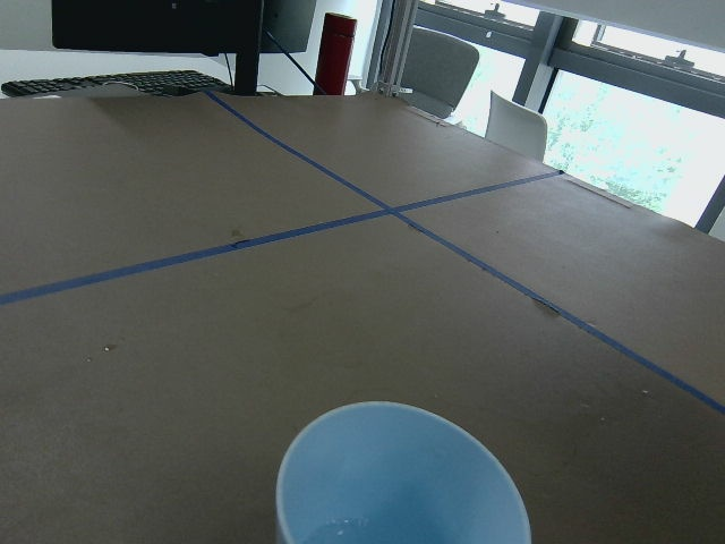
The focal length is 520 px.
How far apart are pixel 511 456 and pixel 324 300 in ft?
0.556

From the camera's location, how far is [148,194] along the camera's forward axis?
484mm

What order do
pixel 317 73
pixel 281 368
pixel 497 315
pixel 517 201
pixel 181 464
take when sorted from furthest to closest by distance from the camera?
pixel 317 73 → pixel 517 201 → pixel 497 315 → pixel 281 368 → pixel 181 464

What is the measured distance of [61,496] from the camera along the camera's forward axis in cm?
22.4

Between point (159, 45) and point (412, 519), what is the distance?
2.722 feet

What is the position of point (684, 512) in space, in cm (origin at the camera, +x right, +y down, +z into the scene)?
(17.6, 13.3, 28.4)

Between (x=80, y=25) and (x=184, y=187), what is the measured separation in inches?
15.85

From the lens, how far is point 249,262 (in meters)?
0.416

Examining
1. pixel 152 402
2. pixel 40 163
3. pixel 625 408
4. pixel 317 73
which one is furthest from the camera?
pixel 317 73

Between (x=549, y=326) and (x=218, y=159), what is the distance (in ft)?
1.302

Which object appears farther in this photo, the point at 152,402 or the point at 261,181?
the point at 261,181

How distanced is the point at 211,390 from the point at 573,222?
508 millimetres

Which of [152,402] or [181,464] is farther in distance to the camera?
[152,402]

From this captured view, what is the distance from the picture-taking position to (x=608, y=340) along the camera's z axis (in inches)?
16.65

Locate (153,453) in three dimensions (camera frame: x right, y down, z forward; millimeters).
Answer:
(-101, 89, 251)

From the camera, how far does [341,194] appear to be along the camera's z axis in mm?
575

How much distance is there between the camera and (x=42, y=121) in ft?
1.911

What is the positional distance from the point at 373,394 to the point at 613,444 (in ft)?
0.495

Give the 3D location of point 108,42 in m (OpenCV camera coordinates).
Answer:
(-0.372, -0.333, 0.761)

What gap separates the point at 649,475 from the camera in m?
0.304

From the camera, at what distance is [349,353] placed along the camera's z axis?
345mm

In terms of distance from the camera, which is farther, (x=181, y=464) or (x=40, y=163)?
(x=40, y=163)

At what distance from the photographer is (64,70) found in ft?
3.573
